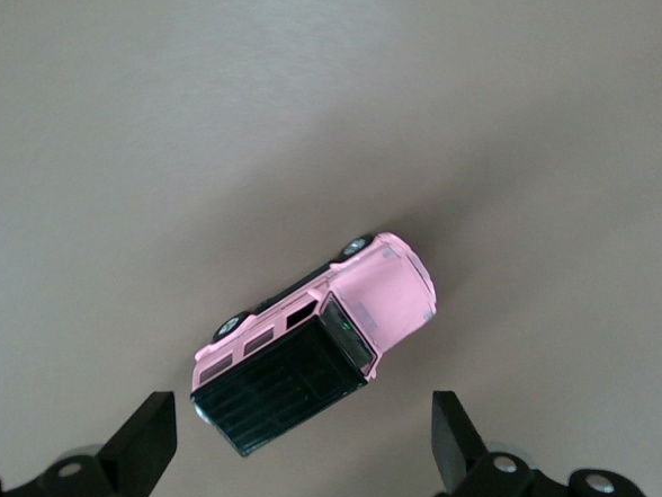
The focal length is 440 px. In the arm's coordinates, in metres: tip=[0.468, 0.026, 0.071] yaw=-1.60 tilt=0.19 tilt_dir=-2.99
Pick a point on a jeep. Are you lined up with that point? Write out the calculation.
Jeep: pixel (313, 342)
Where the gripper would land: (306, 356)
Offset right in the image ≈ 0.003 m
Offset up in the image ≈ 0.007 m
Image right, in the arm's axes = (cos(yaw), sin(yaw)) = (cos(-1.60), sin(-1.60)) = (-0.029, -1.000)
Image up, in the arm's axes = (-sin(yaw), cos(yaw)) = (1.000, -0.029)
Move = offset right · image right + offset up · image up = 0.003 · (-0.029, -1.000) + 0.007 · (1.000, -0.029) = (0.007, -0.003) m
New position = tip + move = (0.468, 0.026) + (0.007, -0.003) = (0.475, 0.023) m
Length of the move = √(0.007² + (-0.003)²) = 0.008 m
Lined up (within 0.02 m)? 0.008 < 0.02, so yes
